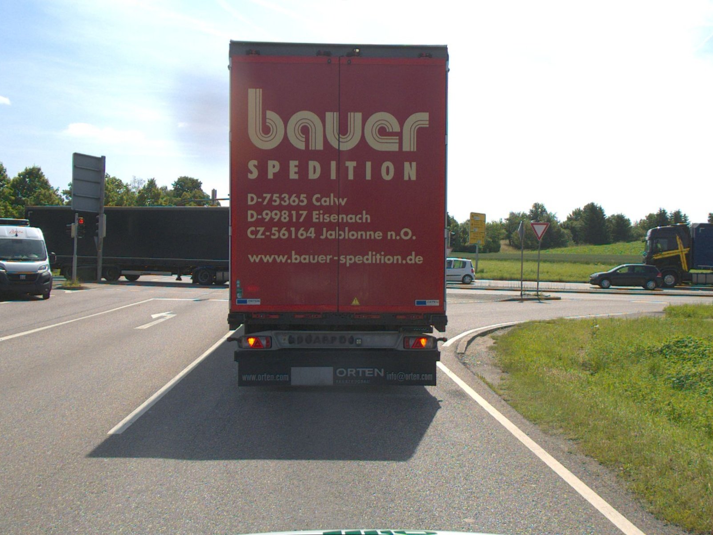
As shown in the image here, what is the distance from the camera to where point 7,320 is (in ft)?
55.7

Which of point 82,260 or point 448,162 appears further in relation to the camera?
point 82,260

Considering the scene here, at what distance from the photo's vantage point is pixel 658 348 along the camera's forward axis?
13424 millimetres

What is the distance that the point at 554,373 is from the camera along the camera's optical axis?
1006cm

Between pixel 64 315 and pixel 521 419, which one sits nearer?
pixel 521 419

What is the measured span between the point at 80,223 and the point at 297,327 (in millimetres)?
26358

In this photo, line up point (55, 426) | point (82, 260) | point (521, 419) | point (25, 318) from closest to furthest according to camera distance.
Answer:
point (55, 426)
point (521, 419)
point (25, 318)
point (82, 260)

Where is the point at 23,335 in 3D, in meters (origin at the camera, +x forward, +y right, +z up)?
(13.83, -6.45, -1.25)

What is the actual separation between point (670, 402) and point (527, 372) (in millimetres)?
2035

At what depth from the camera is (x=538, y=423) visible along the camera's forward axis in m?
7.13

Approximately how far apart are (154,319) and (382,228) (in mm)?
10855

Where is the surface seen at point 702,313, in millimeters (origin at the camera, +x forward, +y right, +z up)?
(20764, 9892, -1240)

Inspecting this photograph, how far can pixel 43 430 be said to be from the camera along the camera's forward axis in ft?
20.9

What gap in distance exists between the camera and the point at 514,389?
9154 mm

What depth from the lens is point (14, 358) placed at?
10.8 m

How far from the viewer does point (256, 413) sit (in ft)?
24.1

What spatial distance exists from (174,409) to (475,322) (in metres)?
12.6

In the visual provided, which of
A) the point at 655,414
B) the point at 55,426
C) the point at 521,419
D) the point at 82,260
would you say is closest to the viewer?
the point at 55,426

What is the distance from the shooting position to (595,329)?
53.8 ft

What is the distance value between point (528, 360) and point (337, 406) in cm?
442

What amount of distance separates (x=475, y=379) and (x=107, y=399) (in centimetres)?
474

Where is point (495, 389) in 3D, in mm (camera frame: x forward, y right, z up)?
(8941, 1718, -1441)
